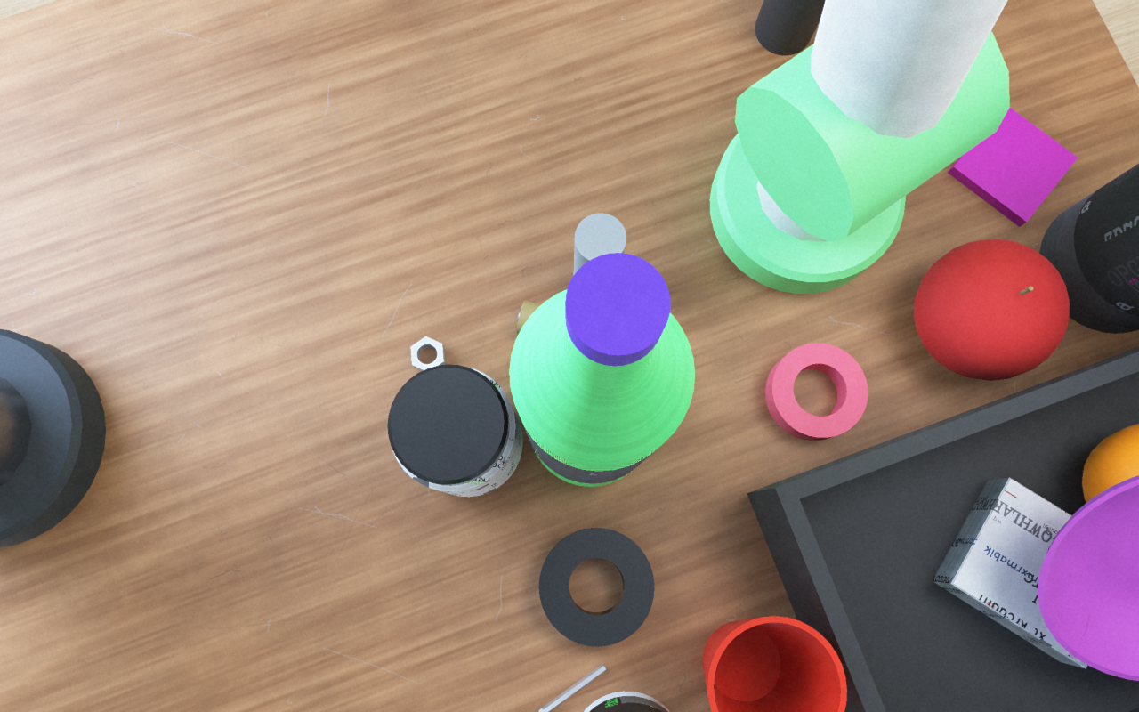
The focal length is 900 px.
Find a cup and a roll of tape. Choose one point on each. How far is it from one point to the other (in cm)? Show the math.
Cup: pixel (772, 668), depth ≈ 52.0 cm
Roll of tape: pixel (842, 378), depth ≈ 54.0 cm
Offset in the image plane ≈ 17.4 cm
Depth offset = 54.0 - 52.0 = 2.0 cm
Distance = √(offset in the image plane² + depth offset²) = √(17.4² + 2.0²) = 17.5 cm
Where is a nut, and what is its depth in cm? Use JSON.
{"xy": [424, 345], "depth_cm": 55.2}
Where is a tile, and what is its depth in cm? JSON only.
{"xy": [1013, 167], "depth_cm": 57.3}
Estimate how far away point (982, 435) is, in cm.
54.7
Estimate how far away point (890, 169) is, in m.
0.41
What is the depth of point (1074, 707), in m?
0.52
